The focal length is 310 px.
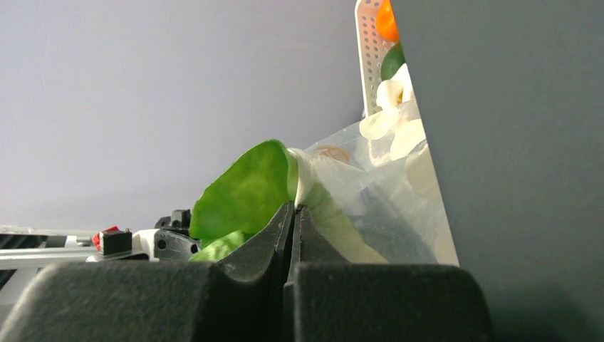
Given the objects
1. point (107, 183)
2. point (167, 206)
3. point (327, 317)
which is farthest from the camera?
point (167, 206)

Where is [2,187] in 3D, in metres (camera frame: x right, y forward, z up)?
(-0.605, 0.607, -0.035)

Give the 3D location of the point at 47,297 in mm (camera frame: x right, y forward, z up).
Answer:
(-26, 31, -13)

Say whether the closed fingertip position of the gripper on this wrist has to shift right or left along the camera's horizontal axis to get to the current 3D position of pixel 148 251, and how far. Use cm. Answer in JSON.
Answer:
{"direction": "left", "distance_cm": 13.0}

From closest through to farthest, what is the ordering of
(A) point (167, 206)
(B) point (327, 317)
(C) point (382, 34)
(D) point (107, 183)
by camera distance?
(B) point (327, 317), (C) point (382, 34), (D) point (107, 183), (A) point (167, 206)

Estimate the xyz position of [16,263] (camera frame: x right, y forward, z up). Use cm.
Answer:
(-59.0, 61.9, -19.1)

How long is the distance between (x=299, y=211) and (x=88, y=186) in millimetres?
688

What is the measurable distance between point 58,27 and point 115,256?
47.2cm

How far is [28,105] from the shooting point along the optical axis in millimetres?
550

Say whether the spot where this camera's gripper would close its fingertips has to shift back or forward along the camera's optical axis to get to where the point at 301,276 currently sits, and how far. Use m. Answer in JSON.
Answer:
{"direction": "back", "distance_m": 0.117}

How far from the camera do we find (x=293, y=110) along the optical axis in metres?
0.677

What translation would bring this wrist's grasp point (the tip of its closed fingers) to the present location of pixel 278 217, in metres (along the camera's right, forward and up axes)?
(-0.005, -0.031, 0.000)

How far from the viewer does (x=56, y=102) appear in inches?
21.96

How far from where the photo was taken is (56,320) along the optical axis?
0.029 meters

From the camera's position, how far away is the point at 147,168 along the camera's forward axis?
0.657 meters

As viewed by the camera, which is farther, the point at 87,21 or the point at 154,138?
the point at 154,138

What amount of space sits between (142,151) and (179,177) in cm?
9.3

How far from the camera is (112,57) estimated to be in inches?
21.43

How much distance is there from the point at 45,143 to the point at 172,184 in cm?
24.2

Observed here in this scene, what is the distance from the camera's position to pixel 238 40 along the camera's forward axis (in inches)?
22.91

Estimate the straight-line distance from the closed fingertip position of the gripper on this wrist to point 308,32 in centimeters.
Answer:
54.0

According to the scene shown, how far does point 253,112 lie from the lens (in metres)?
0.658

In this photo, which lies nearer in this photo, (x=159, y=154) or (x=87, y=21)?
(x=87, y=21)

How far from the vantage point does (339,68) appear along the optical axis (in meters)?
0.657

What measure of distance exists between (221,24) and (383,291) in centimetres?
62.2

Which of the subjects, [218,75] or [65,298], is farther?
[218,75]

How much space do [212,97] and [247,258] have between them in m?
0.595
